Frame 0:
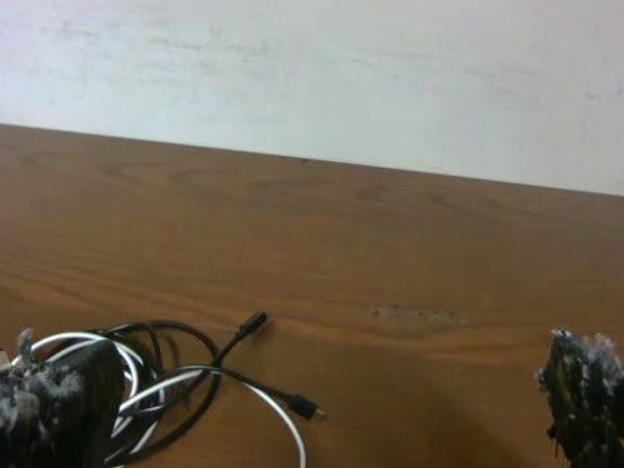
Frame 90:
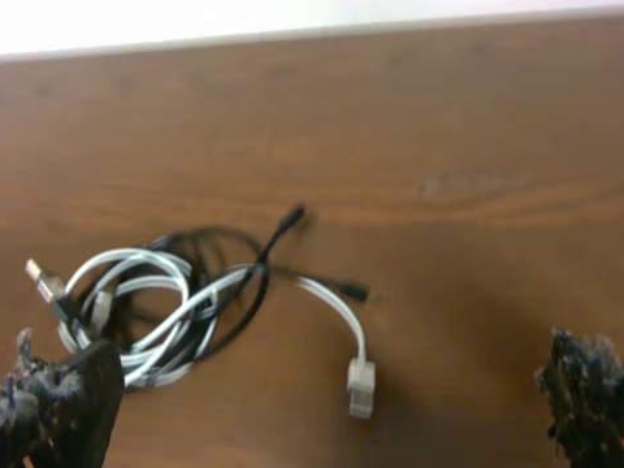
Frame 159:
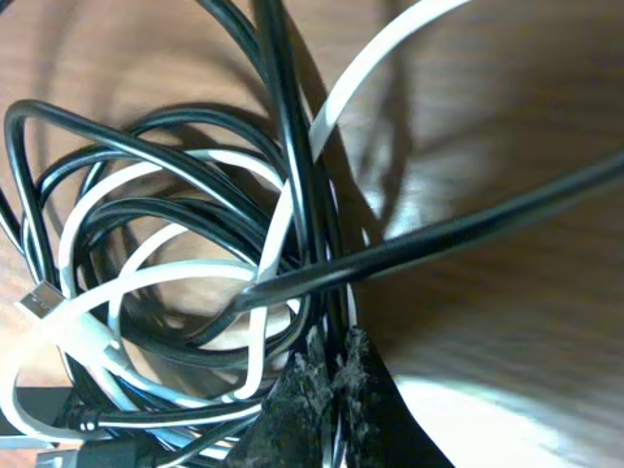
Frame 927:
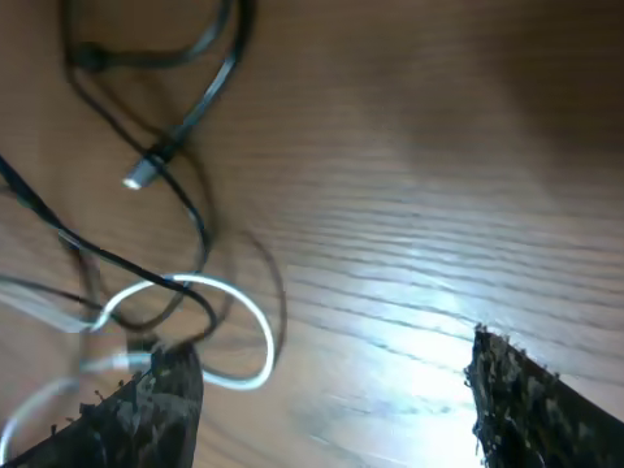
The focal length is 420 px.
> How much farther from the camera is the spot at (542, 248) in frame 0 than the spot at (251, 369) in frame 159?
342 mm.
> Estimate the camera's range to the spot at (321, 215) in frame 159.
82 mm.
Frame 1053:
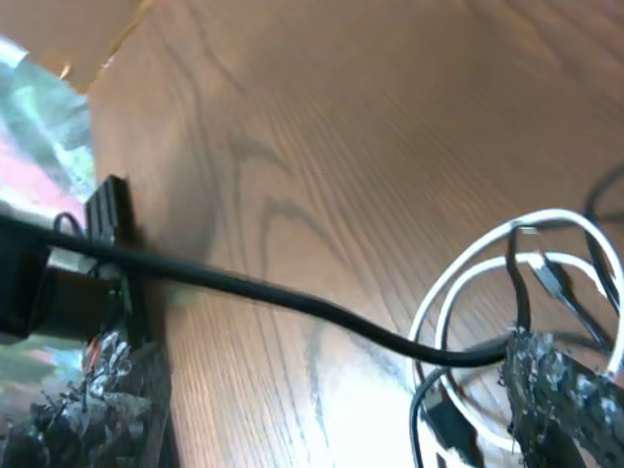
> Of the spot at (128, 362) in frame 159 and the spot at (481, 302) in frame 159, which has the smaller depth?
The spot at (481, 302) in frame 159.
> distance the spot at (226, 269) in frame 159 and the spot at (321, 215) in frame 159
29 mm.
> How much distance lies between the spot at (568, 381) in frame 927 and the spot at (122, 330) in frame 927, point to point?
231 mm.
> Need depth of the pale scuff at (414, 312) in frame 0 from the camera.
352 mm.
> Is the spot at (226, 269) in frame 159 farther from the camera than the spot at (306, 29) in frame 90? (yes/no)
No.
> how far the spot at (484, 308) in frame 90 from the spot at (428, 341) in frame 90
40 mm.
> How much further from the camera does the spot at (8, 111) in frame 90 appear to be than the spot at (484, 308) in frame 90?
261 mm.
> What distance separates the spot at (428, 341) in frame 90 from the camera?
237 mm.
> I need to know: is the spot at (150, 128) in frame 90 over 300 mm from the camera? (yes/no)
Yes.
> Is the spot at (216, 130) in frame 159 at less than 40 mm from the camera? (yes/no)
No.
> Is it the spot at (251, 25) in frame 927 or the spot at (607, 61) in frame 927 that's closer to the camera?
The spot at (607, 61) in frame 927.
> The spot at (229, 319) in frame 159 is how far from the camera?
103 mm.
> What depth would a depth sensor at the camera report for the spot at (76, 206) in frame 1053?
990 mm.
